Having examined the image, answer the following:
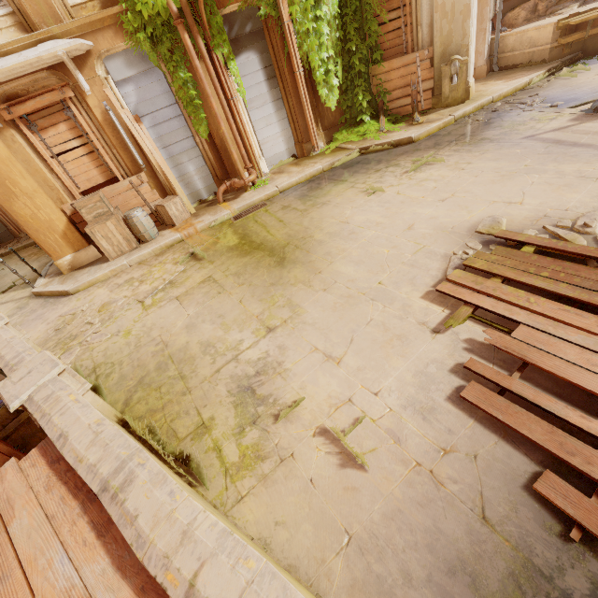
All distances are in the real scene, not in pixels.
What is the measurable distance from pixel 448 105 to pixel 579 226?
24.2ft

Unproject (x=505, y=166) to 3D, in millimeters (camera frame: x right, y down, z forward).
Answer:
(4069, -2600, 5879)

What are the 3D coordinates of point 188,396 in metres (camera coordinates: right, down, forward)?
(-1.43, 1.26, 3.86)

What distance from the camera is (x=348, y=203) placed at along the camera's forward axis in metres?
6.76

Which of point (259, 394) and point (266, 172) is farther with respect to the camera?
point (266, 172)

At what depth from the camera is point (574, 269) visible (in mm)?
3418

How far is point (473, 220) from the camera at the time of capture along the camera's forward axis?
4.89 m

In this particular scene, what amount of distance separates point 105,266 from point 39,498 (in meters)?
6.78

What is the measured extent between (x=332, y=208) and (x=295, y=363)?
167 inches

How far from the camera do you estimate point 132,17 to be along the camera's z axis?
21.9 ft

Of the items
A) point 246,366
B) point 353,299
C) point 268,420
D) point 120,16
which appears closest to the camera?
point 268,420

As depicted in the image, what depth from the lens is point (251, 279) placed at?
553 cm

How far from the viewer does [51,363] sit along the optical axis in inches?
124

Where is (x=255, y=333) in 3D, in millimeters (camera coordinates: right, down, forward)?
(-639, 501, 4395)

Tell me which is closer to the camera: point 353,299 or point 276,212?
point 353,299

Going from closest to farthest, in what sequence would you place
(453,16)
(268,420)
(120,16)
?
(268,420) → (120,16) → (453,16)

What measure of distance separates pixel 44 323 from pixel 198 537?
736 centimetres

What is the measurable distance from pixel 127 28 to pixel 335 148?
6017 mm

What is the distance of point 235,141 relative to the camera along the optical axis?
27.7 ft

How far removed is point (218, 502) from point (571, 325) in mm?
3815

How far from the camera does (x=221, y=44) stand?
7.84 meters

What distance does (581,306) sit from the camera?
10.4ft

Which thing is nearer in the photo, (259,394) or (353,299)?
(259,394)
